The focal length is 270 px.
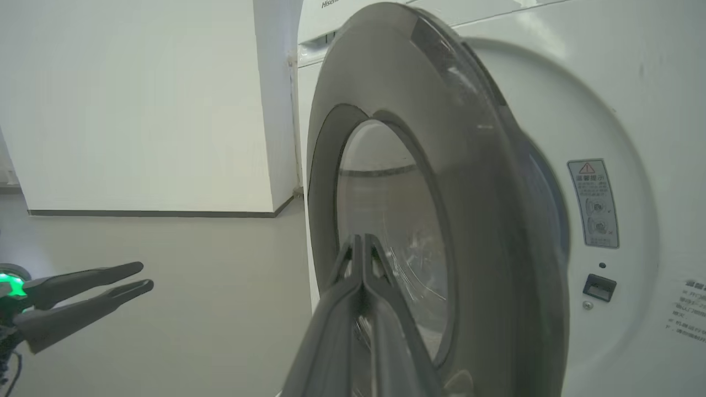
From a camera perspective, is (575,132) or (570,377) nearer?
(575,132)

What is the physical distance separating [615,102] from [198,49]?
5.949 feet

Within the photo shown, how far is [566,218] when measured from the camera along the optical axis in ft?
0.781

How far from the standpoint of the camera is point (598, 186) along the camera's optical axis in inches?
8.43

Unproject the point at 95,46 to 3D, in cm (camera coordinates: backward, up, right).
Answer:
(-144.8, 84.0, -143.3)

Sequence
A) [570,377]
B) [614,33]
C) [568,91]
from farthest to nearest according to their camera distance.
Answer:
[570,377]
[568,91]
[614,33]

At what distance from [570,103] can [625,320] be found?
187mm

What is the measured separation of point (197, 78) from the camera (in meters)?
1.505

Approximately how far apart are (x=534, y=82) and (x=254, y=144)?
149.6 centimetres

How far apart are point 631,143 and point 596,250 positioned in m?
0.094

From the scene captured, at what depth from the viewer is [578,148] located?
0.716ft

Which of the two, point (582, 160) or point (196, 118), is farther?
point (196, 118)

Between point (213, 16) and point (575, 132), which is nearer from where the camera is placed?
point (575, 132)

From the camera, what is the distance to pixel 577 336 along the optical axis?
0.810 ft

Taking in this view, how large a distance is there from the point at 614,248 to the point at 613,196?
0.146 feet

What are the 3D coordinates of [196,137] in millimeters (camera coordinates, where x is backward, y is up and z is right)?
(-1569, 339, -901)

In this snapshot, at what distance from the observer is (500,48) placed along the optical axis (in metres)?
0.237

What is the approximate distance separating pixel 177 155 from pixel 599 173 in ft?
6.092

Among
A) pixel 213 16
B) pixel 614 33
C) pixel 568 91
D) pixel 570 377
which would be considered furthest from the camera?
pixel 213 16

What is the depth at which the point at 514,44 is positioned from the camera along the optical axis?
0.227 meters

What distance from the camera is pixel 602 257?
22.2 centimetres

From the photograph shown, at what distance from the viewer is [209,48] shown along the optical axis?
1.480 meters

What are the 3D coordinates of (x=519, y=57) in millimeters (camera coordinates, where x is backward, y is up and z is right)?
(-229, 120, 147)
